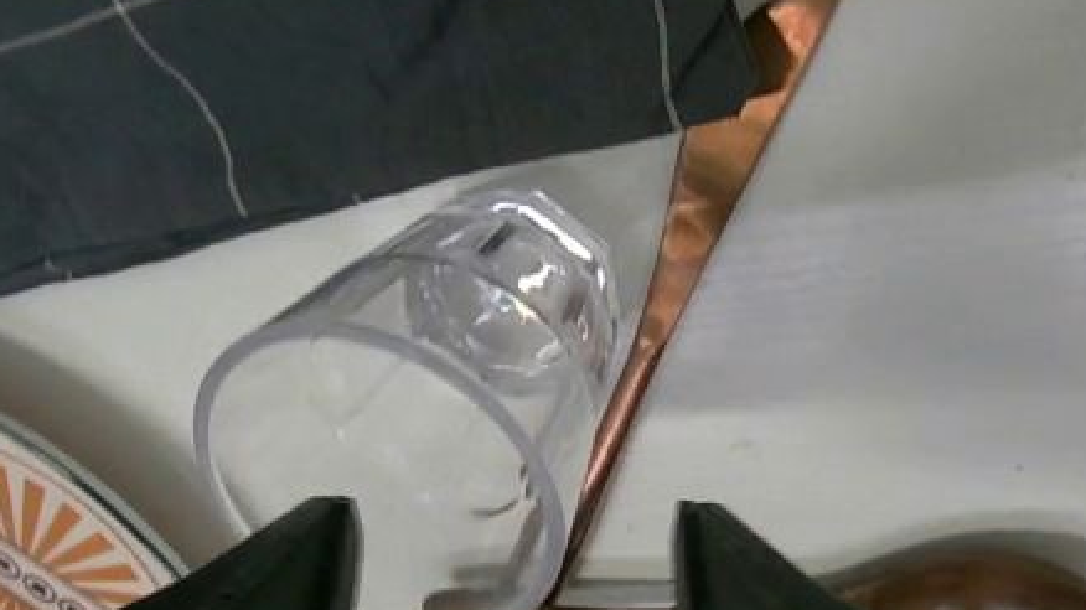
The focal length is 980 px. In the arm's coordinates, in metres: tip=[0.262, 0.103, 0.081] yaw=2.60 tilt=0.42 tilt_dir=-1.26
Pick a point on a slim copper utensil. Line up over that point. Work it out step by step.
Slim copper utensil: pixel (690, 231)
Going straight down, the gripper lands at: (630, 315)
Offset right in the image ≈ 0.011 m
Offset up in the image ≈ 0.020 m
Image right, in the arm's axes = (cos(yaw), sin(yaw)) = (cos(2.60), sin(2.60)) = (-0.857, 0.516)
Image up, in the arm's axes = (-sin(yaw), cos(yaw)) = (-0.516, -0.857)
Move = offset right × image right + offset up × image up = 0.011 × (-0.857, 0.516) + 0.020 × (-0.516, -0.857) = (-0.020, -0.011) m
New position = tip + move = (0.262, 0.103) + (-0.020, -0.011) = (0.242, 0.092) m
Length of the move = √((-0.020)² + (-0.011)²) = 0.023 m
Lined up already (within 0.02 m)? 0.023 ≥ 0.02, so no
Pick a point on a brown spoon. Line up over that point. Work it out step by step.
Brown spoon: pixel (975, 608)
Going straight down, the gripper lands at: (630, 315)
Offset right in the image ≈ 0.079 m
Offset up in the image ≈ -0.053 m
Image right, in the arm's axes = (cos(yaw), sin(yaw)) = (cos(2.60), sin(2.60)) = (-0.857, 0.516)
Image up, in the arm's axes = (-sin(yaw), cos(yaw)) = (-0.516, -0.857)
Move = offset right × image right + offset up × image up = 0.079 × (-0.857, 0.516) + (-0.053) × (-0.516, -0.857) = (-0.040, 0.086) m
New position = tip + move = (0.262, 0.103) + (-0.040, 0.086) = (0.222, 0.189) m
Length of the move = √((-0.040)² + 0.086²) = 0.095 m
Lined up already (within 0.02 m)? 0.095 ≥ 0.02, so no
